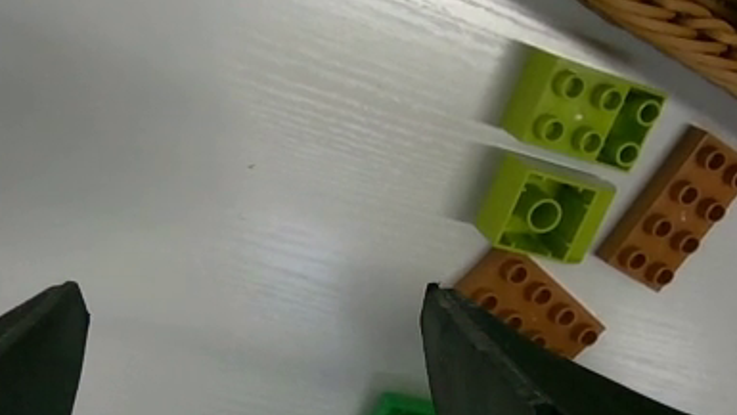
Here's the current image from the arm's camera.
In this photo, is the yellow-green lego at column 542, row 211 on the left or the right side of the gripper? Right
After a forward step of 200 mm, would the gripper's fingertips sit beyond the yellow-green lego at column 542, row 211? Yes
